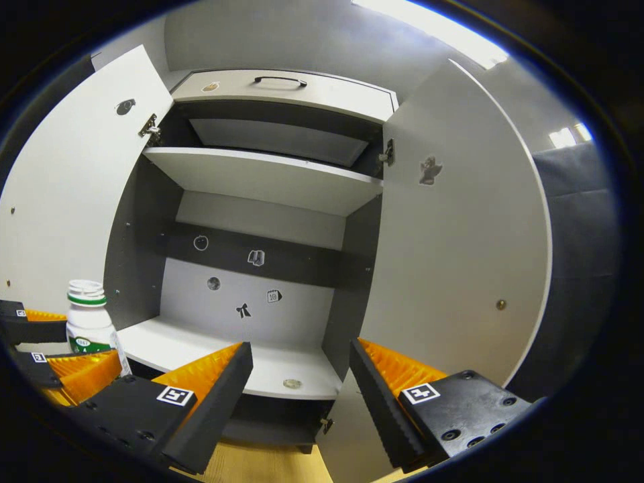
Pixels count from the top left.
1. In terms of depth, which comes first from the camera: the point at <153, 152> or the point at <402, 288>?
The point at <402, 288>
2. Using depth, how far is the point at <274, 151> from the point at <263, 204>? No need to be exact.
19 centimetres
3. How far does the point at <274, 151> lie from the point of view of this shot? No need to be exact.
56 centimetres
4. If I'm looking through this camera, how far away is the point at <355, 233>? No need to be exact.
49 centimetres
5. the depth at the point at <274, 288>? No need to be exact.
52 centimetres
